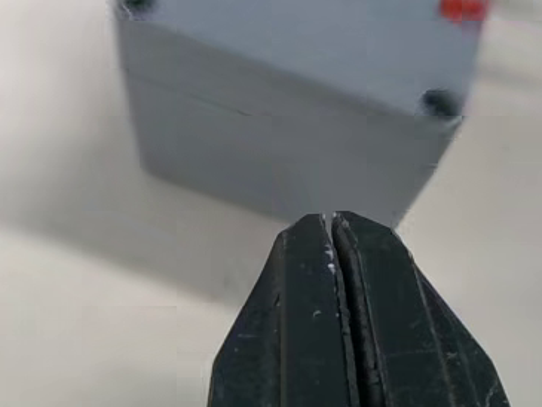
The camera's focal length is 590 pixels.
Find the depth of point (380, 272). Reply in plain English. The estimated depth of point (380, 272) from the camera is 71 millimeters.
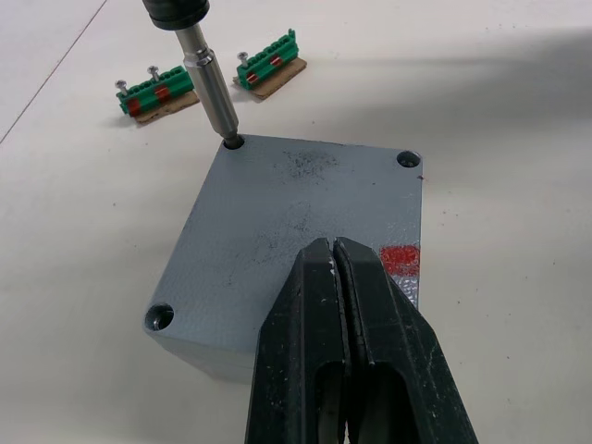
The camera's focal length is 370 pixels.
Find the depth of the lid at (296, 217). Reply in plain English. The estimated depth of the lid at (296, 217) from the camera is 112 millimeters.
